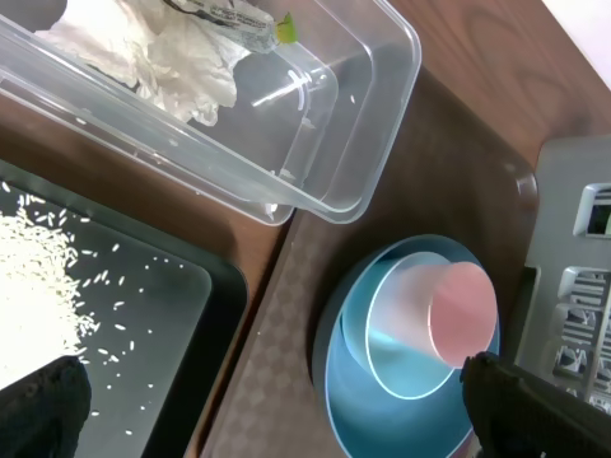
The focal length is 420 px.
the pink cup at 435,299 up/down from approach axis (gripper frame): 9 centimeters down.
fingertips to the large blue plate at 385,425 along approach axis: 19 centimeters.
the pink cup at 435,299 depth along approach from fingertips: 16 centimeters.
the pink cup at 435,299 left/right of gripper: Right.
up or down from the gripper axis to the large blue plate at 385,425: Down.
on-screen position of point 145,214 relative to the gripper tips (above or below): Above.
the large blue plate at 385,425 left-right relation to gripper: Right.
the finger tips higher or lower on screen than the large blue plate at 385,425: Higher.
